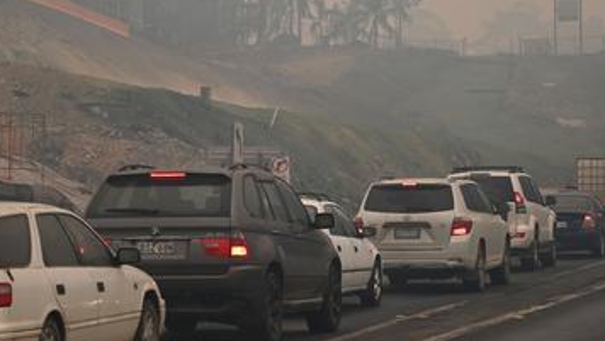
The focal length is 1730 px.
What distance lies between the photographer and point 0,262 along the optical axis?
13.0 m

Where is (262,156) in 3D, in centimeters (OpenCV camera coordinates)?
(-97, -33, 4186)

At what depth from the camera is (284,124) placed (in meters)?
77.9

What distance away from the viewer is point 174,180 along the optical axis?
60.3 ft

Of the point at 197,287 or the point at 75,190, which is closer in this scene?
the point at 197,287

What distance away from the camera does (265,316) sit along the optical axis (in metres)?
18.4

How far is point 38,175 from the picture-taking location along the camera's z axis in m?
48.8

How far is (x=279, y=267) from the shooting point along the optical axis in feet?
62.0

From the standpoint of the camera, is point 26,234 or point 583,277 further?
point 583,277

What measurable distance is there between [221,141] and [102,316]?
53980 mm

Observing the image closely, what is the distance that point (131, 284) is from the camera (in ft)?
50.5

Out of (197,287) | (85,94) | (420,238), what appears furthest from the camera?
(85,94)

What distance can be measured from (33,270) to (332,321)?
26.2 feet

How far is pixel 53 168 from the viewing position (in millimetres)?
56866

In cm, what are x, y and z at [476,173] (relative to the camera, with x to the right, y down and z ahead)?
(351, 7, 3481)

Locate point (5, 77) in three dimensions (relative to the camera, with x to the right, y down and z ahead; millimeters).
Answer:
(-11300, -3561, 65721)

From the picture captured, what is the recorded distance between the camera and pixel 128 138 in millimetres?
62705

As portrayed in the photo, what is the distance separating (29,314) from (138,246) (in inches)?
193

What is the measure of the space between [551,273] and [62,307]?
71.7 ft

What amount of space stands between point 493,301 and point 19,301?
47.3 feet

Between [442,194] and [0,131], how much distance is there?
31.5m

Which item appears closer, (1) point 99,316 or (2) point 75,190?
(1) point 99,316

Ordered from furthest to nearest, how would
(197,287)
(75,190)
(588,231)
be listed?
(75,190) > (588,231) > (197,287)
